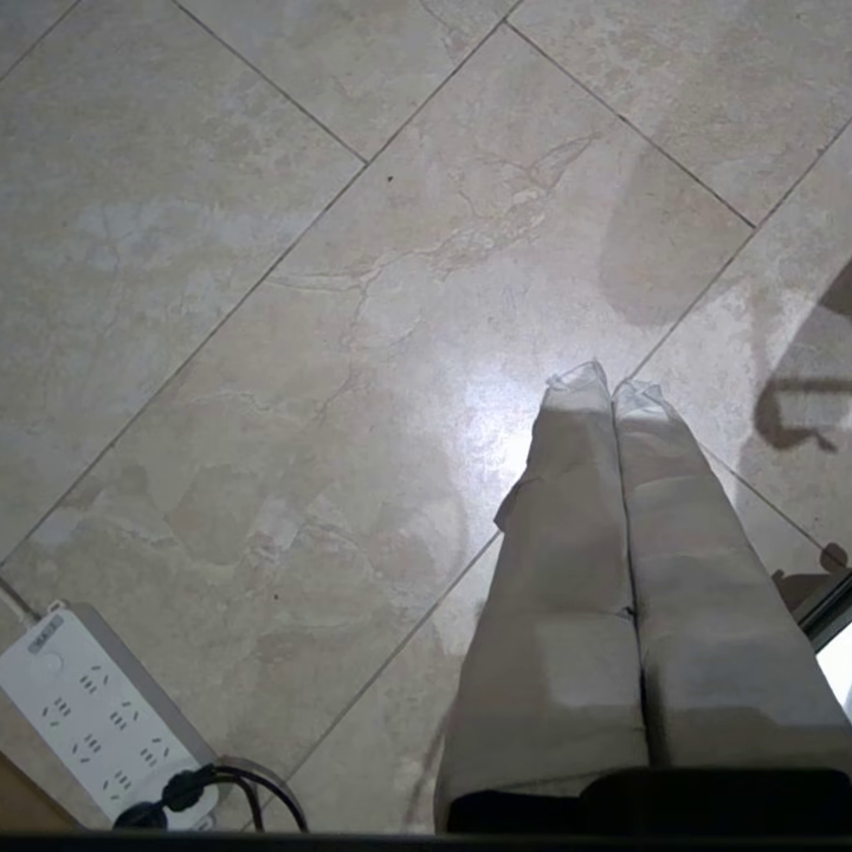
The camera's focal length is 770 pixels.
Q1. The white power strip length? A rough figure will do. Answer in a sentence.
A1. Judging from the image, the white power strip is about 19 cm long.

Q2. Does the white power strip surpass 20 cm in width?
A2. no

Q3. What's the depth to the white power strip? A rough figure will do. Answer in a sentence.
A3. The image puts the white power strip at a depth of 70 cm.

